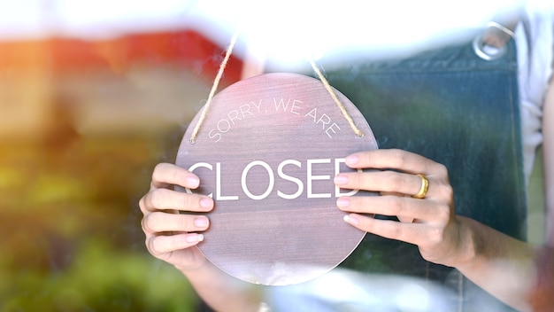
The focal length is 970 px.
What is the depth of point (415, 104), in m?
1.07
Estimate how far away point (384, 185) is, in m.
0.93
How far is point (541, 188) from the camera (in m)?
1.07
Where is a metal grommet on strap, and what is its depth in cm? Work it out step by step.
Pixel: (487, 50)
Opposite edges: (473, 43), (502, 56)
Apparent span = √((502 − 473)² + (56 − 43)²) = 32 px
Physical span ≈ 3.4 cm
Depth = focal length × physical span / apparent span = 970 × 3.4 / 32 = 103.1 cm
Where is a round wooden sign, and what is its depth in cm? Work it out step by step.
Pixel: (275, 177)
Opposite edges: (275, 74), (277, 284)
Apparent span = √((277 − 275)² + (284 − 74)²) = 210 px
Physical span ≈ 20.2 cm
Depth = focal length × physical span / apparent span = 970 × 20.2 / 210 = 93.3 cm
